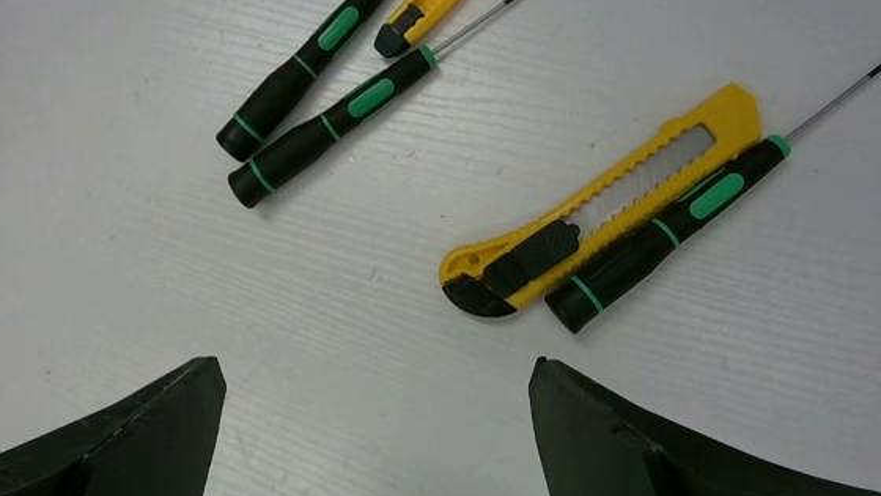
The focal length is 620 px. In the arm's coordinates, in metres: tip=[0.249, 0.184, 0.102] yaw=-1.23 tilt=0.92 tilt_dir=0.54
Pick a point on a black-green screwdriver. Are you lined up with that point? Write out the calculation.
Black-green screwdriver: pixel (667, 233)
Going straight down, the gripper lands at: (440, 349)
Offset right in the image ≈ 0.083 m
Offset up in the image ≈ 0.042 m
Image right, in the arm's axes = (cos(yaw), sin(yaw)) = (cos(-1.23), sin(-1.23)) = (0.334, -0.942)
Image up, in the arm's axes = (-sin(yaw), cos(yaw)) = (0.942, 0.334)
Move = offset right × image right + offset up × image up = 0.083 × (0.334, -0.942) + 0.042 × (0.942, 0.334) = (0.067, -0.064) m
Target = tip + move = (0.249, 0.184) + (0.067, -0.064) = (0.316, 0.120) m
Length of the move = √(0.067² + (-0.064)²) = 0.093 m
Lined up (within 0.02 m)? 0.093 ≥ 0.02, so no
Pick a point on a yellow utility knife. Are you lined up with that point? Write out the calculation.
Yellow utility knife: pixel (598, 210)
Going straight down, the gripper lands at: (440, 349)
Offset right in the image ≈ 0.061 m
Offset up in the image ≈ 0.052 m
Image right, in the arm's axes = (cos(yaw), sin(yaw)) = (cos(-1.23), sin(-1.23)) = (0.334, -0.942)
Image up, in the arm's axes = (-sin(yaw), cos(yaw)) = (0.942, 0.334)
Move = offset right × image right + offset up × image up = 0.061 × (0.334, -0.942) + 0.052 × (0.942, 0.334) = (0.069, -0.040) m
Target = tip + move = (0.249, 0.184) + (0.069, -0.040) = (0.318, 0.144) m
Length of the move = √(0.069² + (-0.040)²) = 0.080 m
Lined up (within 0.02 m)? 0.080 ≥ 0.02, so no
